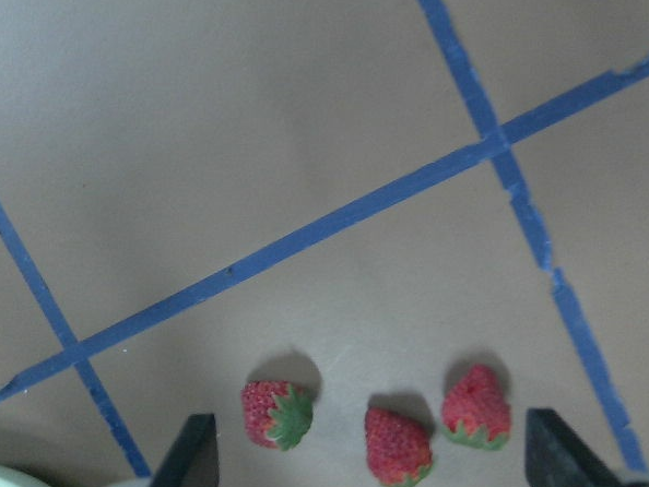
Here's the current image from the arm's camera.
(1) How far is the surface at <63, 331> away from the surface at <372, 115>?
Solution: 198 mm.
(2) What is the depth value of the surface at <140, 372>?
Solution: 270 mm.
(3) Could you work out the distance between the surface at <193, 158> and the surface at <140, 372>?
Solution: 118 mm.
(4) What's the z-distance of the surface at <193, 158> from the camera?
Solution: 246 mm.
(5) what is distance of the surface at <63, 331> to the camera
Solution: 273 mm.
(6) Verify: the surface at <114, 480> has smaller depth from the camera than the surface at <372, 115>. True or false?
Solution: False.
